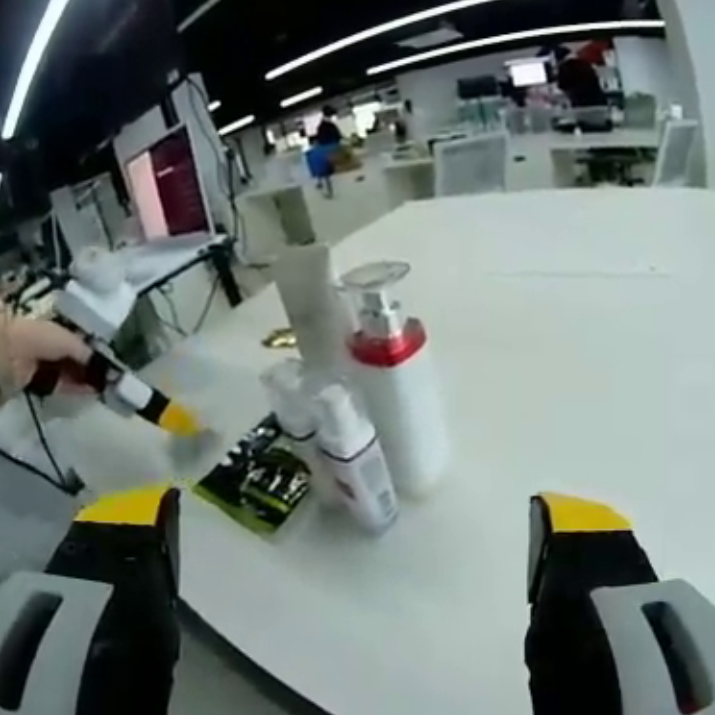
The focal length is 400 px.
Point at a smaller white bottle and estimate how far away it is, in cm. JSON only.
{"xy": [348, 448], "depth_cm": 21.7}
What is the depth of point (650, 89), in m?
3.60
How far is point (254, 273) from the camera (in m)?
3.91
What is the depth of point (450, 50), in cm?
474.8
